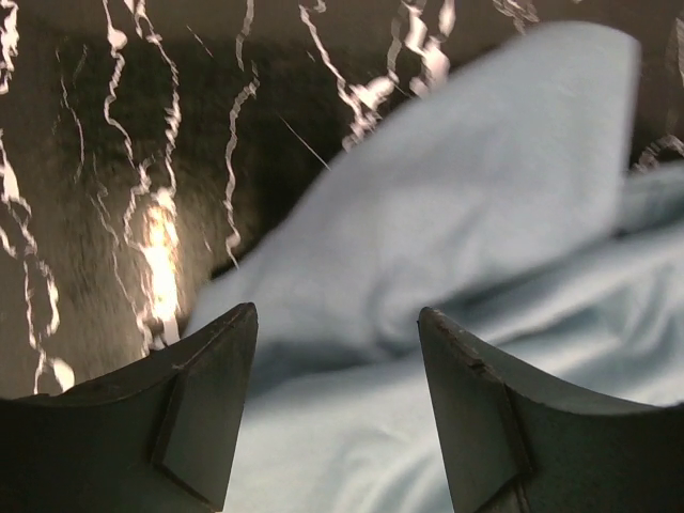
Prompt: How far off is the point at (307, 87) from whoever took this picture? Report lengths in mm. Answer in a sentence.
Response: The point at (307, 87) lies at roughly 191 mm from the camera.

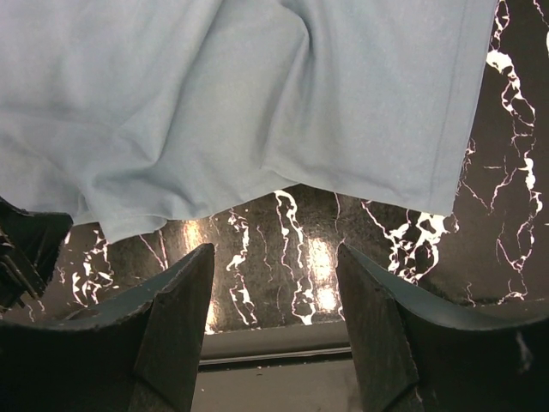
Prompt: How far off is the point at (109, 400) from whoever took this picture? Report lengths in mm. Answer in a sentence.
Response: The point at (109, 400) lies at roughly 64 mm from the camera.

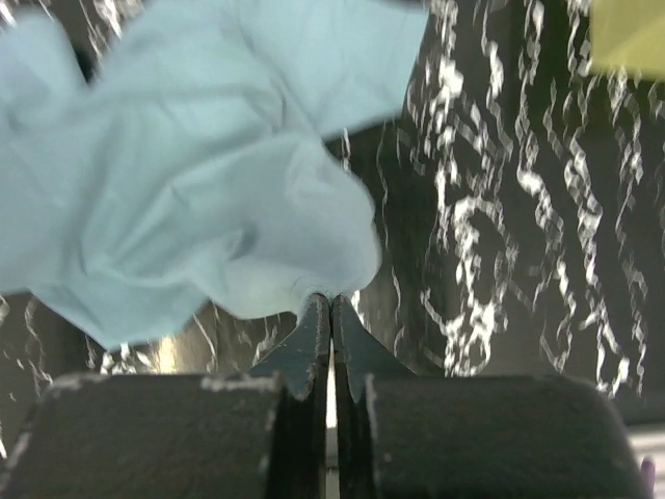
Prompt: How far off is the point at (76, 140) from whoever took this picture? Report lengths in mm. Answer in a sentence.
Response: The point at (76, 140) lies at roughly 329 mm from the camera.

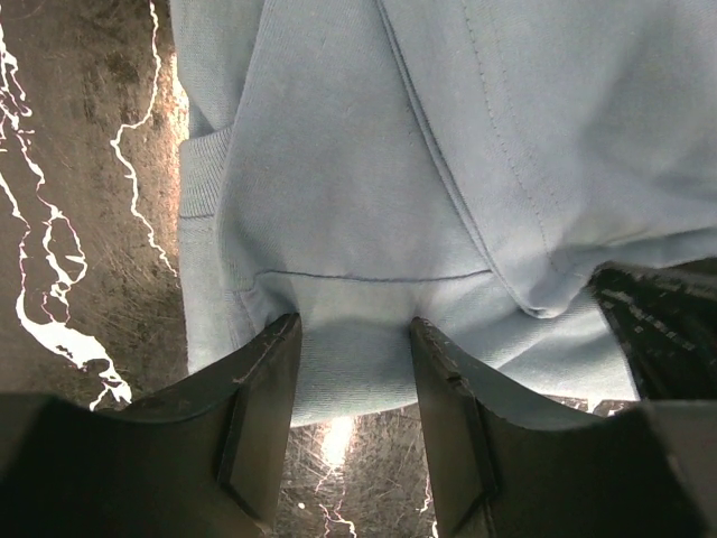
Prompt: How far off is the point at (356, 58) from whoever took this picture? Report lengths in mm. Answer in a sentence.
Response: The point at (356, 58) lies at roughly 110 mm from the camera.

